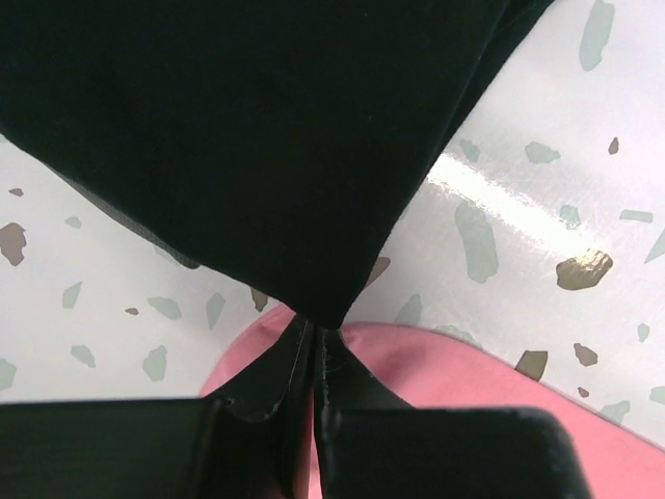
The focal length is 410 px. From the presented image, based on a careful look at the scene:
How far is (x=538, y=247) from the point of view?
0.140 m

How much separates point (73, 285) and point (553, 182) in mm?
181

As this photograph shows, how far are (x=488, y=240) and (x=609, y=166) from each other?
4.5 cm

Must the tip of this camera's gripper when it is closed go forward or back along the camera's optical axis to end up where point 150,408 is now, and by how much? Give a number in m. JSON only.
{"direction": "back", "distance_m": 0.115}

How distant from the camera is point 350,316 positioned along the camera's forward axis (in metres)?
0.152

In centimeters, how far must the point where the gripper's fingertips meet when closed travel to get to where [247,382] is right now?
6.6

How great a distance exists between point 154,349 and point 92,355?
2.7 centimetres

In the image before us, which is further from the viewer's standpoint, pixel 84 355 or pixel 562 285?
pixel 84 355

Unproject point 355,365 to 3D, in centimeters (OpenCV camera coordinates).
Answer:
(0.4, 2.6, 9.4)

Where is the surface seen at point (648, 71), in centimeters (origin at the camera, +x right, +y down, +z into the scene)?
(9.6, -5.6, 12.4)

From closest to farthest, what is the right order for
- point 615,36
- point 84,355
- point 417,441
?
1. point 417,441
2. point 615,36
3. point 84,355

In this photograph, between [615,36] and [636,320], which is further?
[636,320]

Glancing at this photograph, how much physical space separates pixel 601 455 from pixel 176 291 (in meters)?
0.178

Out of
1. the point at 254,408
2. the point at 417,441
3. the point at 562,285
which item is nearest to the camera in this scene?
the point at 417,441

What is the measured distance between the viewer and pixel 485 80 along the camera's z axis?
125 millimetres

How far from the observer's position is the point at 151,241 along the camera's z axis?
0.148m

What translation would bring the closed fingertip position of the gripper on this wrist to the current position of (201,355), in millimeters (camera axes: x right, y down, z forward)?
(-47, 16, 12)

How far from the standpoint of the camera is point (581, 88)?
12.6 centimetres

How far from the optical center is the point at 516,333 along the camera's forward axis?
0.148 metres

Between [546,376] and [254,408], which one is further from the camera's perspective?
[546,376]

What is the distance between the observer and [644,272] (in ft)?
0.457

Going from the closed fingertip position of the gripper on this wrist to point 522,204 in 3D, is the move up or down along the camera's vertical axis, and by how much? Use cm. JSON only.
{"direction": "up", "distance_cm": 4.1}

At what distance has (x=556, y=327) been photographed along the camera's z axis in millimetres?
147

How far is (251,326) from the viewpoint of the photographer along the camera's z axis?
15.6cm

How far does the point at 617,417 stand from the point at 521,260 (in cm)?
7.5

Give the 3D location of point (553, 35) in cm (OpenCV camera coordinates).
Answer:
(6.6, -6.7, 12.3)

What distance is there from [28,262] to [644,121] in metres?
0.225
